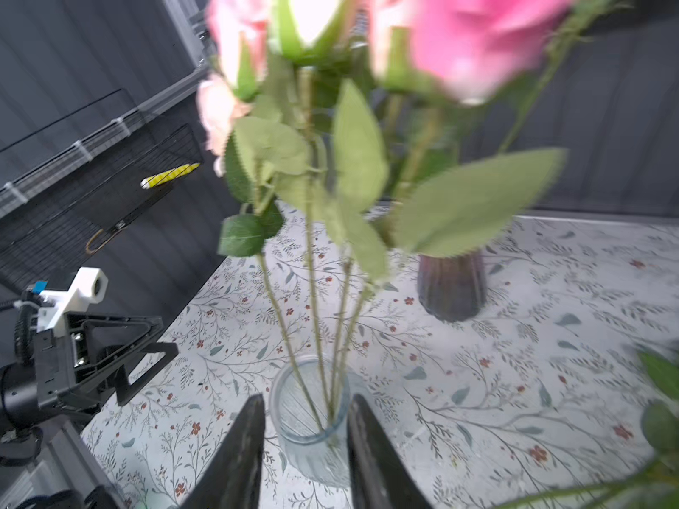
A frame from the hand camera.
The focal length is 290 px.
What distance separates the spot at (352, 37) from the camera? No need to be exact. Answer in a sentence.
It's 0.15 m away.

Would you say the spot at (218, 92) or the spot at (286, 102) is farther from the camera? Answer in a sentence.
My answer is the spot at (218, 92).

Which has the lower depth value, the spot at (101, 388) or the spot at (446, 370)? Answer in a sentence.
The spot at (101, 388) sits closer.

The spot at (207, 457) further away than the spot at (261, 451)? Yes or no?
Yes

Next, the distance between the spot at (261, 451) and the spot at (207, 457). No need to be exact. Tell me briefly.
roughly 0.49 m

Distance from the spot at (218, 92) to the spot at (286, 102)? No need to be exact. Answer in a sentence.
I'd say 0.10 m.

